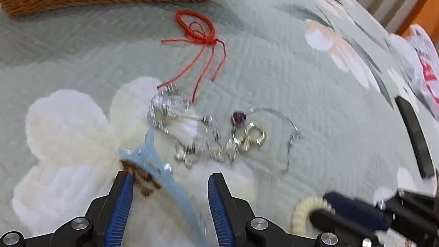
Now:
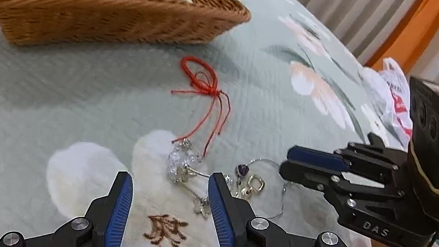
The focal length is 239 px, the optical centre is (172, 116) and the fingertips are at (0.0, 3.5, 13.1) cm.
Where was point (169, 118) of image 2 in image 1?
[156, 65]
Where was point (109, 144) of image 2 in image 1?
[89, 90]
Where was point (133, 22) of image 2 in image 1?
out of view
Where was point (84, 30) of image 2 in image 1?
out of view
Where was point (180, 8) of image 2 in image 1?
out of view
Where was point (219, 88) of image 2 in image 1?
[216, 37]
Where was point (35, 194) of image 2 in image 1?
[13, 137]
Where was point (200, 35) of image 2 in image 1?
out of view
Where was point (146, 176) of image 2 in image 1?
[124, 120]
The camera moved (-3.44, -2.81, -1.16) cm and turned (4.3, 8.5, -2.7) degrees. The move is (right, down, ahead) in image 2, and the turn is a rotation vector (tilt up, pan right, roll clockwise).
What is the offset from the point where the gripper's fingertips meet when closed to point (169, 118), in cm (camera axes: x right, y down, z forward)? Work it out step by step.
Same point in image 1: (156, 65)
Lens distortion: small
With the camera's turn undone = (156, 65) rotated by (-4.3, -8.5, 2.7) degrees = (122, 81)
Disparity in x = 122 - 169 = -47 px
Pixels from centre = 122 - 172 = -50 px
Depth = (focal length × move right - pixels from centre × move ahead) / disparity = (239 × (-3.44) - (-50) × (-1.16)) / (-47) = (-822.16 - 58) / (-47) = -880.16 / (-47) = 18.7 cm
Right of the camera = (x - centre x) × depth / focal length = (169 - 172) × 18.7 / 239 = -0.2 cm
Down from the camera = (y - centre y) × depth / focal length = (118 - 116) × 18.7 / 239 = 0.2 cm
From the fingertips = (right, down, depth) - fingertips = (-0.2, 0.2, 18.7) - (0.0, 3.5, 13.1) = (-0.2, -3.3, 5.6) cm
Between the fingers? no
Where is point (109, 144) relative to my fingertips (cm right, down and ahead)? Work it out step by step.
Same point in image 1: (89, 90)
Lens distortion: small
With the camera's turn undone = (89, 90) rotated by (-4.3, -8.5, 2.7) degrees = (48, 102)
Disparity in x = 48 - 109 = -61 px
Pixels from centre = 48 - 172 = -124 px
Depth = (focal length × move right - pixels from centre × move ahead) / disparity = (239 × (-3.44) - (-124) × (-1.16)) / (-61) = (-822.16 - 143.84) / (-61) = -966 / (-61) = 15.8 cm
Right of the camera = (x - centre x) × depth / focal length = (109 - 172) × 15.8 / 239 = -4.2 cm
Down from the camera = (y - centre y) × depth / focal length = (144 - 116) × 15.8 / 239 = 1.9 cm
From the fingertips = (right, down, depth) - fingertips = (-4.2, 1.9, 15.8) - (0.0, 3.5, 13.1) = (-4.2, -1.6, 2.7) cm
Between the fingers? no
